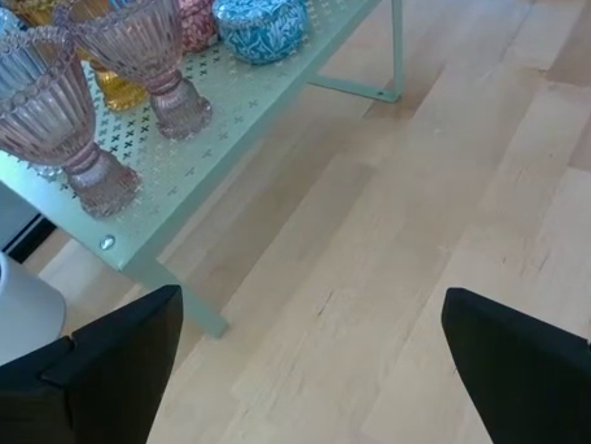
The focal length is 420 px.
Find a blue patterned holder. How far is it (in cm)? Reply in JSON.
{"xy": [261, 18], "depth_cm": 26.8}
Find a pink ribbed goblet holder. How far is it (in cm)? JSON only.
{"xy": [16, 98], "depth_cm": 18.4}
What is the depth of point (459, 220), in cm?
34.5
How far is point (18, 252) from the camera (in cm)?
46.6
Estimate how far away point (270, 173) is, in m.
0.43
